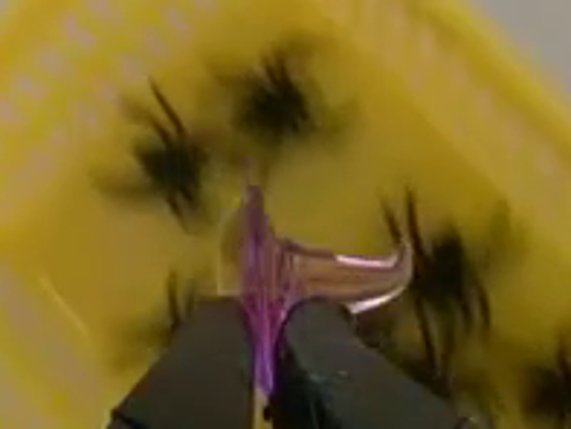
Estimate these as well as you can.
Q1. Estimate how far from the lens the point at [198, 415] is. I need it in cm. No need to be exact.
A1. 8cm

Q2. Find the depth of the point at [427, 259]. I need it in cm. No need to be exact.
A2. 20cm

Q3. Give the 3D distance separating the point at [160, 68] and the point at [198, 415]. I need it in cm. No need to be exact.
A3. 14cm

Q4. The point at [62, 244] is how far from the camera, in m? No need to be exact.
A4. 0.21m

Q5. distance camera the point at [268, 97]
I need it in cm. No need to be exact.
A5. 21cm

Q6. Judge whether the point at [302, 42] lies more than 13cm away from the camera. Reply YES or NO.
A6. YES

